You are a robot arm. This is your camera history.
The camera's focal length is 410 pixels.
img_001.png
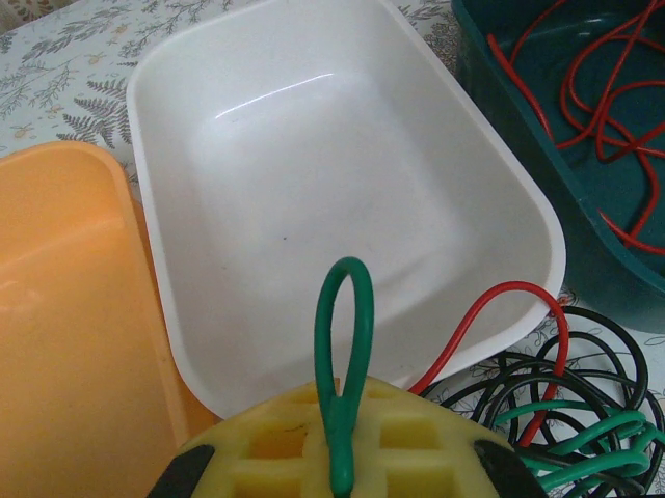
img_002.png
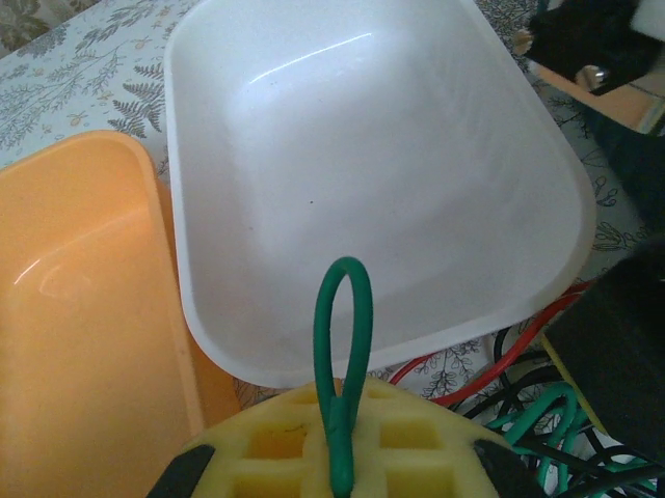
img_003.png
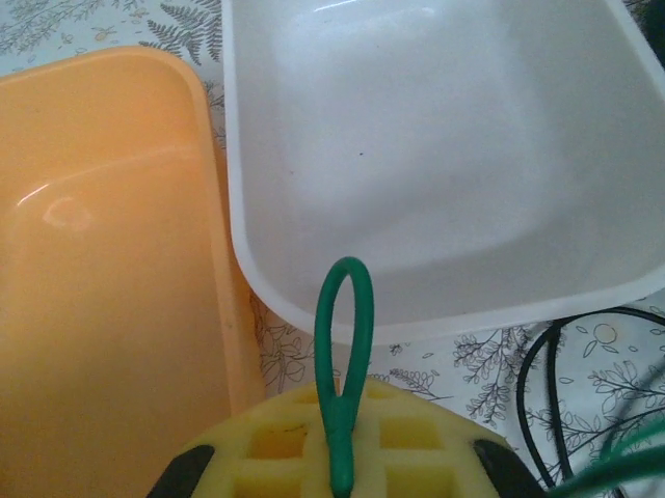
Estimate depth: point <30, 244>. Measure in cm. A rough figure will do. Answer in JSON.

{"result_cm": 23}

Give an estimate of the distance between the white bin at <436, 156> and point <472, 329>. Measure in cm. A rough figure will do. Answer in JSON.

{"result_cm": 12}

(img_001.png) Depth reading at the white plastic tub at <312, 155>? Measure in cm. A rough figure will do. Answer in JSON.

{"result_cm": 27}

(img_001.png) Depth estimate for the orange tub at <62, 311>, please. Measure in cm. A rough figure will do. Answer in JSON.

{"result_cm": 24}

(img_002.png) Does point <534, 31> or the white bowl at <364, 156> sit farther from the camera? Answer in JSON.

{"result": "white bowl at <364, 156>"}

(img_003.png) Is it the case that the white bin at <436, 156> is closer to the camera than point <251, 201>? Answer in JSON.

{"result": false}

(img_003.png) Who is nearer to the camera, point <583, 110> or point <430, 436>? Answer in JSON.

{"result": "point <430, 436>"}

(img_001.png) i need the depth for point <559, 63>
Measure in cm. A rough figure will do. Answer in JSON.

{"result_cm": 28}

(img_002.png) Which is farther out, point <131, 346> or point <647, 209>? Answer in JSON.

{"result": "point <131, 346>"}

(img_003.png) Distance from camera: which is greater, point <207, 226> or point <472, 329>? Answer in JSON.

{"result": "point <207, 226>"}

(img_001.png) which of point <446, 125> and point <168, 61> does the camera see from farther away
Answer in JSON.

{"result": "point <168, 61>"}

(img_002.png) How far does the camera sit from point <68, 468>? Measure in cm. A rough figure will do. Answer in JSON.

{"result_cm": 21}

